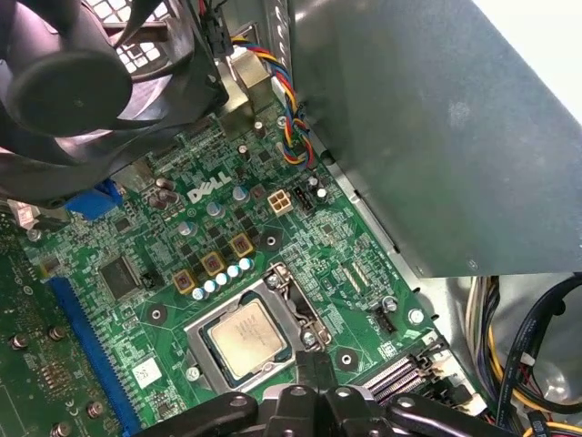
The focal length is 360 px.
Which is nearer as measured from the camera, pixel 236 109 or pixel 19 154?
pixel 19 154

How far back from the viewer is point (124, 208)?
0.692 feet

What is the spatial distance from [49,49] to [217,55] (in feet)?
0.18

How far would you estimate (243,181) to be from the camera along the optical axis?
0.21 metres

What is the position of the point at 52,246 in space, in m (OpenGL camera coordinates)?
(-0.140, -0.014, -0.209)

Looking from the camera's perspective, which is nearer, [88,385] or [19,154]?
[19,154]

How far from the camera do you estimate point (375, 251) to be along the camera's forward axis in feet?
0.66

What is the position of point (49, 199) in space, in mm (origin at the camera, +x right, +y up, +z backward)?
(-101, 10, -149)

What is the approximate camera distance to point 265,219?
8.14 inches

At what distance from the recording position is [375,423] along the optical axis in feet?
0.30

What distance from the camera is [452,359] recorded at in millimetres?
172

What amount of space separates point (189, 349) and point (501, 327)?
174 millimetres

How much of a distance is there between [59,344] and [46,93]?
0.12 metres

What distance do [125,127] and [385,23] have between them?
0.367ft

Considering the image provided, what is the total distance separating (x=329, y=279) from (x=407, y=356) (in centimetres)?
5.6

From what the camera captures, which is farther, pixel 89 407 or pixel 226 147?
pixel 226 147

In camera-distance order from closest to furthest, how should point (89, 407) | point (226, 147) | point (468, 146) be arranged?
point (468, 146)
point (89, 407)
point (226, 147)

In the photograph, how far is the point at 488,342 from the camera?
0.18 meters

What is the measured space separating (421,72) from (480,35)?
0.02m

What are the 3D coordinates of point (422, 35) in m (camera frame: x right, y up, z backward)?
(0.031, 0.045, -0.085)

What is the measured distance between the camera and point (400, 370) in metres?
0.18

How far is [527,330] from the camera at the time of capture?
0.17m

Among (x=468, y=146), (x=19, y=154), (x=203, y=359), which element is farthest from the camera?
(x=203, y=359)
